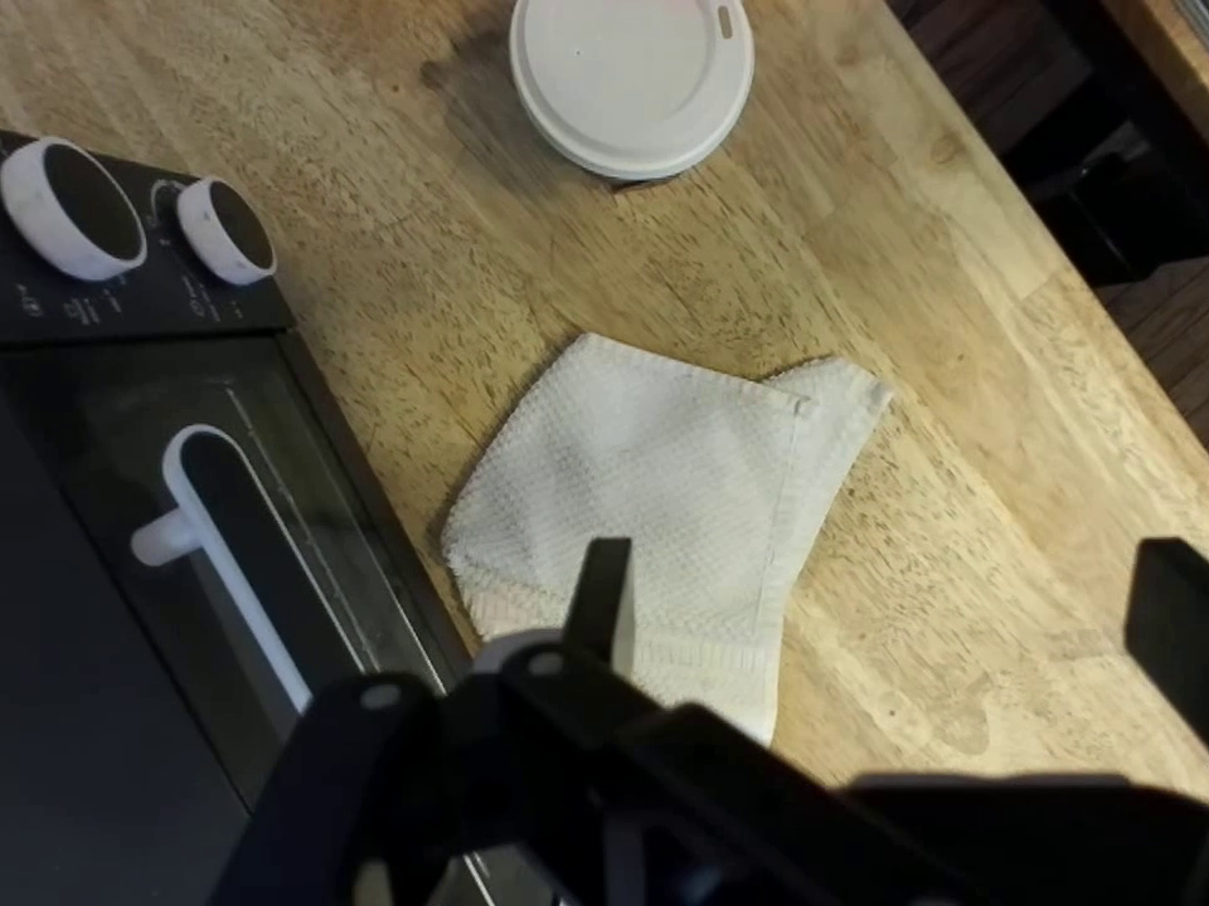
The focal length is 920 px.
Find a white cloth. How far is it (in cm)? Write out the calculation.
Location: (679, 457)
Endpoints: (493, 442), (808, 552)
Span in pixels = √((808 - 493)² + (552 - 442)²) = 334 px
Actual span ≈ 17.0 cm
Distance = focal length × actual span / span in pixels = 920 × 17.0 / 334 = 46.8 cm
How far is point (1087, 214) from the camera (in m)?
0.800
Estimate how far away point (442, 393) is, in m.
0.462
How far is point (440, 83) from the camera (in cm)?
44.6
